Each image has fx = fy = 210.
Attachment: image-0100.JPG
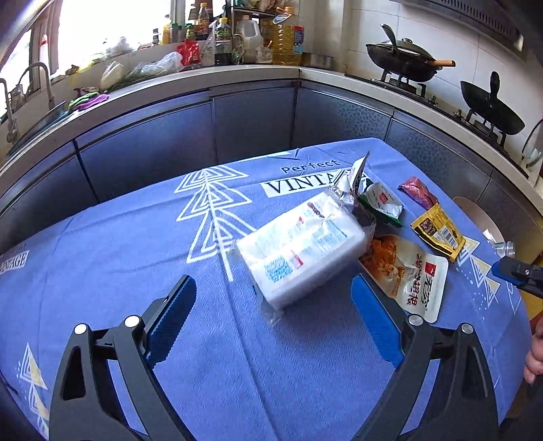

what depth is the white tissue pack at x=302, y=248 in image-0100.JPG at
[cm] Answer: 15.4
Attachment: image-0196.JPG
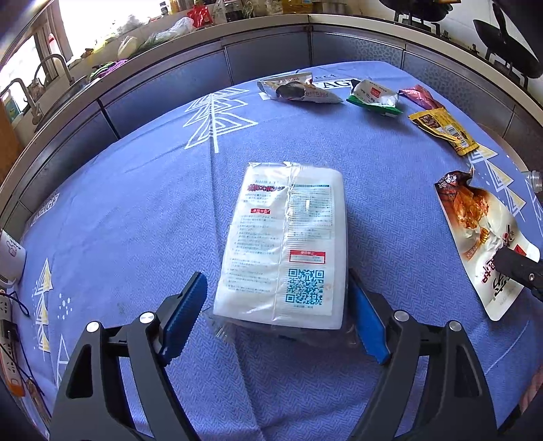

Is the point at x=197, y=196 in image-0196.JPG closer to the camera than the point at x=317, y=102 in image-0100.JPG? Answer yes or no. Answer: yes
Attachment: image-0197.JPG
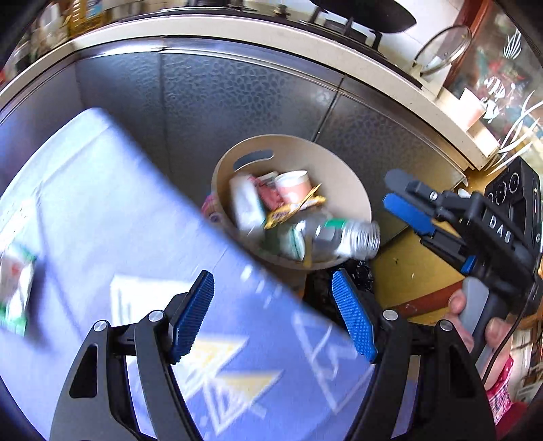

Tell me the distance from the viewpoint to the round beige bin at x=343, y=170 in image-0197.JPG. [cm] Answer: 31.1
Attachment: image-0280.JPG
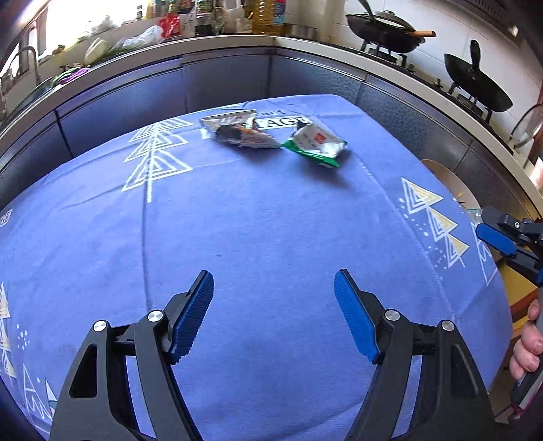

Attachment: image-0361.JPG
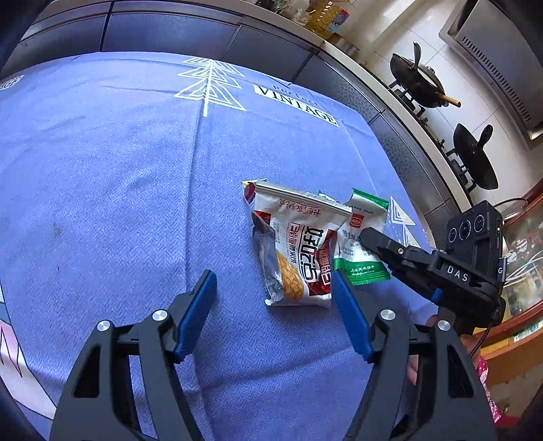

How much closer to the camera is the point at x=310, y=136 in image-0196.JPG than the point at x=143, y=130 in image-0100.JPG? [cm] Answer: 20.6
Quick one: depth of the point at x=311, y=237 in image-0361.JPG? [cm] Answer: 14.5
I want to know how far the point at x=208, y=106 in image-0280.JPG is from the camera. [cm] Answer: 61.2
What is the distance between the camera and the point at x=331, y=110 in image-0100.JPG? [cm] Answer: 65.2
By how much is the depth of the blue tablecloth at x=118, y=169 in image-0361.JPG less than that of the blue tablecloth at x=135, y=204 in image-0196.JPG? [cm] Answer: 5.9
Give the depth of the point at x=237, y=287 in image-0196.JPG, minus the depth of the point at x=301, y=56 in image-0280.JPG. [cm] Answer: -47.0
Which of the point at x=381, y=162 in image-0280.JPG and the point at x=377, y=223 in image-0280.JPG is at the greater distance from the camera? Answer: point at x=381, y=162 in image-0280.JPG
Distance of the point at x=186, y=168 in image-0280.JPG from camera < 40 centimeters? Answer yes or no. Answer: yes
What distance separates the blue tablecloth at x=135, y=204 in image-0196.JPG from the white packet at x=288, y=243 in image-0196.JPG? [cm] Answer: 16.7
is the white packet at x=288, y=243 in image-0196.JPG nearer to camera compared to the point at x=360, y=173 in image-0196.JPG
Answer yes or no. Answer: yes
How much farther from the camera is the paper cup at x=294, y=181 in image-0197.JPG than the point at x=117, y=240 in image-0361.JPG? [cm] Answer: 21.7
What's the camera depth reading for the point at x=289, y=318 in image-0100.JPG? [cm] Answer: 15.8
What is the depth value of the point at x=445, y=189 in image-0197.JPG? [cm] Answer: 38.3
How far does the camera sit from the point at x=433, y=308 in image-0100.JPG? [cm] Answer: 15.4
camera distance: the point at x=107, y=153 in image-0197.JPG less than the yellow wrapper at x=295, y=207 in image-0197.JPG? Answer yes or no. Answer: yes
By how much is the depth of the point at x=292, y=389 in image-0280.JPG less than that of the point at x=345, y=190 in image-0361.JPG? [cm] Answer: 14.0
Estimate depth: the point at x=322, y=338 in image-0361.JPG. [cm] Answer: 14.3
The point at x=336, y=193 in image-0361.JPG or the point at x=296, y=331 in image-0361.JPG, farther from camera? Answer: point at x=336, y=193 in image-0361.JPG
